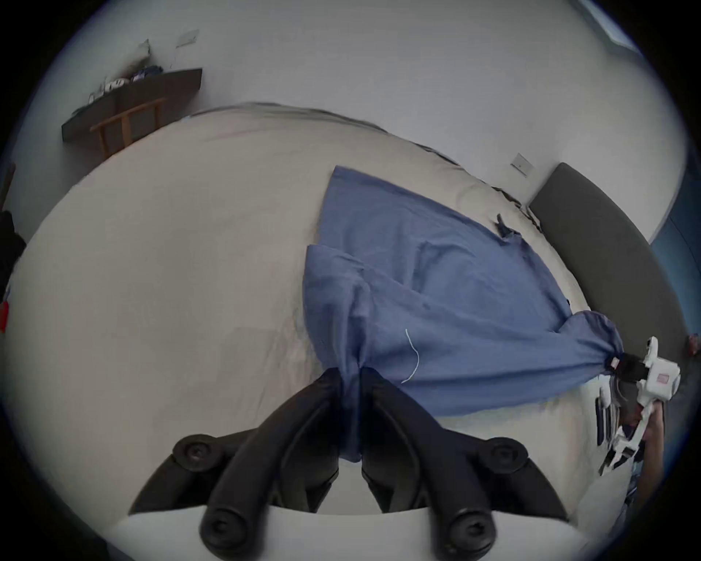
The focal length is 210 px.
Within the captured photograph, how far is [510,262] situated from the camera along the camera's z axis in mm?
390

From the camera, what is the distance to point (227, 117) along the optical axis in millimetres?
505

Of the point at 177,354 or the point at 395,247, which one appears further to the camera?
the point at 395,247

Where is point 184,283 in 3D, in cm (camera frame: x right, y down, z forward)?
(-15.9, 0.2, 15.9)

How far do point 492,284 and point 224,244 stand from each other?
1.311 feet

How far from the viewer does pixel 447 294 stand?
25.0 centimetres

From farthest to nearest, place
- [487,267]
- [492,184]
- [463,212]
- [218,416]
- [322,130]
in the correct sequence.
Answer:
[492,184]
[322,130]
[463,212]
[487,267]
[218,416]

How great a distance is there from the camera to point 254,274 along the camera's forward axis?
0.623 ft

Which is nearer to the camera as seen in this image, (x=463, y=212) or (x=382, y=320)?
(x=382, y=320)

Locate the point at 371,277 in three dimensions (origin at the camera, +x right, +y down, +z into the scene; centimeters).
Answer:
(2.1, -0.4, 21.2)

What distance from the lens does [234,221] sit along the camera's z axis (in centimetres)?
22.3

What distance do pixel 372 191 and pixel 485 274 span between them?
0.824ft

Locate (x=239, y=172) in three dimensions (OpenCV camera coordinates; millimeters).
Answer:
(-191, -187, 291)

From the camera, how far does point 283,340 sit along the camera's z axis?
161 millimetres

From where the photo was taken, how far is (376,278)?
214mm

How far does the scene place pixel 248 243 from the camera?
210mm

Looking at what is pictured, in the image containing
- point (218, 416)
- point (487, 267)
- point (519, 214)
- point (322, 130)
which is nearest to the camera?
point (218, 416)

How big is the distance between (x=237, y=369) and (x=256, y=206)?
20.6cm

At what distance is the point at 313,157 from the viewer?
15.50 inches

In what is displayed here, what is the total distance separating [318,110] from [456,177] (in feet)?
2.536

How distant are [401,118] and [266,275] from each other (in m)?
1.129

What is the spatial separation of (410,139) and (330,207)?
0.998 meters

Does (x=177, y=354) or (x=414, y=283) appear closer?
(x=177, y=354)
